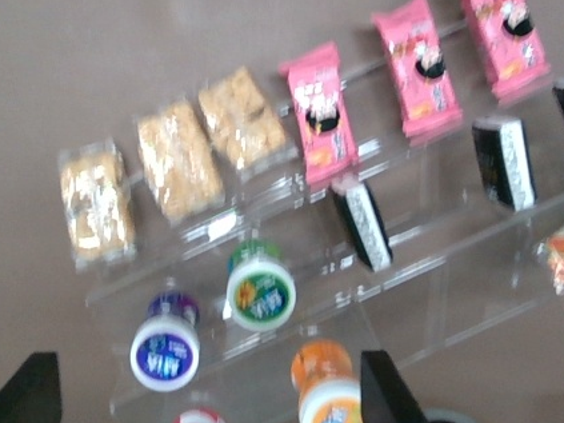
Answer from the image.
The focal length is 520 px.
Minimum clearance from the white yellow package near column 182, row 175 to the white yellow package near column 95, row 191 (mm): 18
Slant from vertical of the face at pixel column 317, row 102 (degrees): 87
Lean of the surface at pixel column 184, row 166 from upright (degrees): 70
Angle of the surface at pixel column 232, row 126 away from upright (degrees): 67
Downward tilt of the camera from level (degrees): 78
